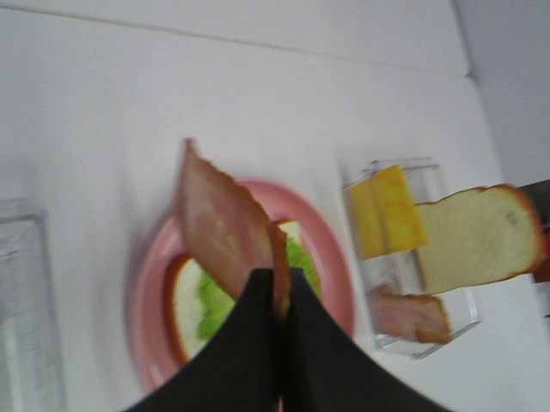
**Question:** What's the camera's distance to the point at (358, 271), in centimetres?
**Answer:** Close to 45.9 centimetres.

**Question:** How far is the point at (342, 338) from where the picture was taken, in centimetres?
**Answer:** Roughly 8.2 centimetres from the viewpoint.

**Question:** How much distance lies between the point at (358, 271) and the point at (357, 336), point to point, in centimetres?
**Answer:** It comes to 6.6 centimetres.

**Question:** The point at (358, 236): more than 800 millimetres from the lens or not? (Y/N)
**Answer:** N

